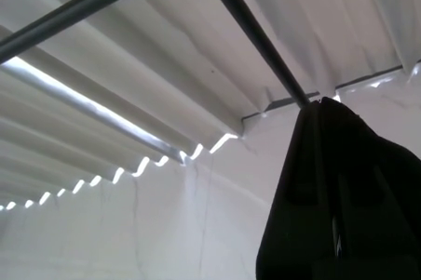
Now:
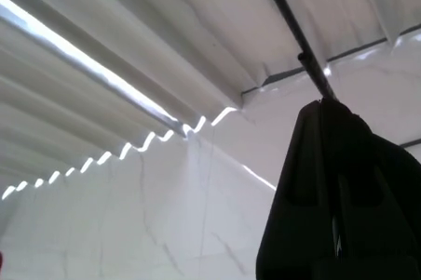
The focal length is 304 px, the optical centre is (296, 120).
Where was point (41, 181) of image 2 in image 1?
[31, 202]
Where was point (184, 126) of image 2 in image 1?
[181, 152]
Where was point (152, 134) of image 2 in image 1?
[146, 159]
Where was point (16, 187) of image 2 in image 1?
[5, 206]
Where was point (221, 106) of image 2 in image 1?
[219, 133]
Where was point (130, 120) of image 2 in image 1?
[123, 146]
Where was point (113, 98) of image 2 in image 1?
[102, 126]
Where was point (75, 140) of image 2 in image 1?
[65, 164]
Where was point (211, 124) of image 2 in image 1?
[209, 151]
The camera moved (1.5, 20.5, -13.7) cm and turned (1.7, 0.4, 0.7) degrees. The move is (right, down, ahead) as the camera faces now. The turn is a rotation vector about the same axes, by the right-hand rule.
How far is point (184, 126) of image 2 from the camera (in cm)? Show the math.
In image 1: (181, 152)
Lens distortion: small
Without the rotation = (181, 152) rotated by (-1.7, -0.4, -0.7) degrees = (179, 163)
Shift in y = 163 - 126 = 37 px
Pixels from centre = 163 - 120 = 43 px
Depth = (focal length * move down - pixels from centre * move ahead) / shift = (304 * 20.5 - 43 * (-13.7)) / 37 = (6232 - (-589.1)) / 37 = 6821.1 / 37 = 184.4 cm
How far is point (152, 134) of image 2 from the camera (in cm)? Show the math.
In image 1: (146, 159)
Lens distortion: small
Without the rotation = (146, 159) rotated by (-1.7, -0.4, -0.7) degrees = (143, 170)
Shift in y = 170 - 134 = 36 px
Pixels from centre = 170 - 120 = 50 px
Depth = (focal length * move down - pixels from centre * move ahead) / shift = (304 * 20.5 - 50 * (-13.7)) / 36 = (6232 - (-685)) / 36 = 6917 / 36 = 192.1 cm
